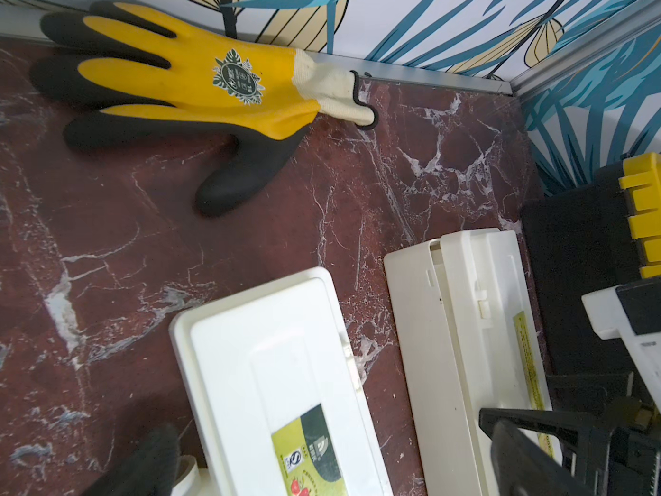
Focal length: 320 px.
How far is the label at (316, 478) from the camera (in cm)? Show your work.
Actual size ≈ 3.0 cm
Opposite edges: (286, 488), (340, 472)
Size in pixels = √((340 - 286)² + (488 - 472)²) = 56 px
Depth = focal length × actual size / size in pixels = 320 × 3.0 / 56 = 17.1 cm
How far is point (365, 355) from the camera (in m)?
0.298
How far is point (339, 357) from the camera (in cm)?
17.9
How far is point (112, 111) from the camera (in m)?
0.197
